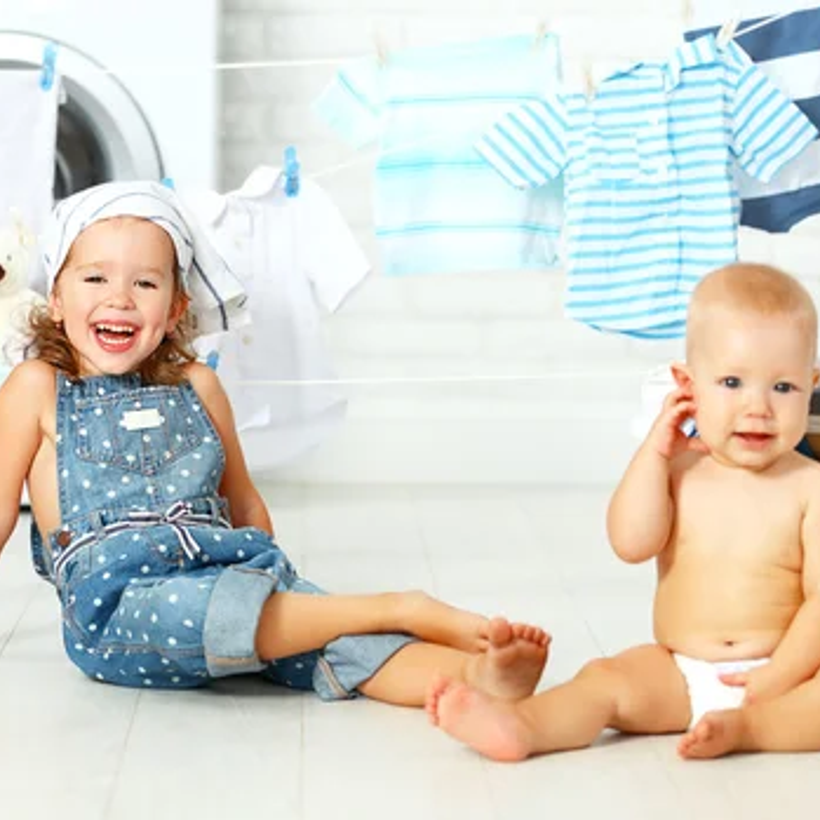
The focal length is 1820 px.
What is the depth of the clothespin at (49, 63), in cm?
279.7
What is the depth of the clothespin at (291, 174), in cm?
292.0
